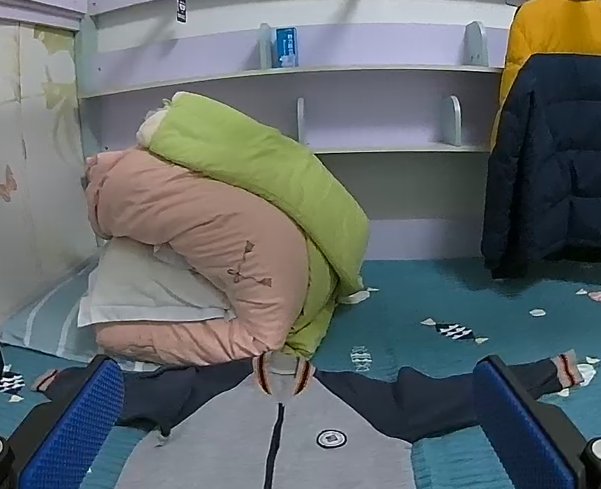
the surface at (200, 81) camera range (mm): 1242
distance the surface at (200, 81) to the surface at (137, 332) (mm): 797
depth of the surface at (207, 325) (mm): 846
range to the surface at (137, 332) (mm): 844
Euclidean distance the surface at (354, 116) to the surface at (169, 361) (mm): 860
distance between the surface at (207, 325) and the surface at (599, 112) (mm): 1084
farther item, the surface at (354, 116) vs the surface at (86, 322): surface at (354, 116)
